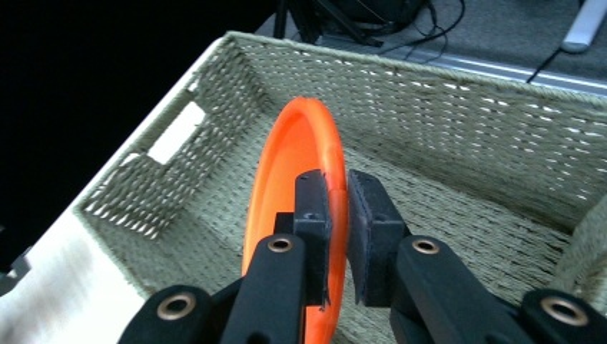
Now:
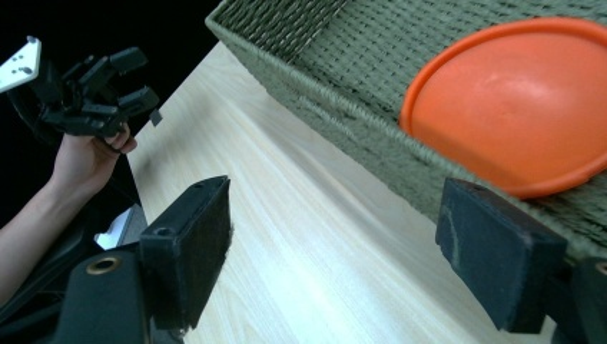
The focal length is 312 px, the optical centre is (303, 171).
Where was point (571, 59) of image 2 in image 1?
hidden
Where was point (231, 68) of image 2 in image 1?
hidden
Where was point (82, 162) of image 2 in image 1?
out of view
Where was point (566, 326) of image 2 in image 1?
on the gripper
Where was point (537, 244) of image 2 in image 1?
on the gripper
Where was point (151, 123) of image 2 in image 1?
[14, 274]
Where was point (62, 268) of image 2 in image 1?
out of view
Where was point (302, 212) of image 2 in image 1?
out of view
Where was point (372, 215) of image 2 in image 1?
out of view
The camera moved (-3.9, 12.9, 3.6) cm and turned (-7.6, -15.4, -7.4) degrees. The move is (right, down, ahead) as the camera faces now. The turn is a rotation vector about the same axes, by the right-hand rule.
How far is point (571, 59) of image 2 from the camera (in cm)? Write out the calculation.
Match in image 1: hidden, so can't triangulate
Depth: about 21.4 cm
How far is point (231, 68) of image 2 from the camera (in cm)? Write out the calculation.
Match in image 1: hidden, so can't triangulate
Depth: about 50.9 cm
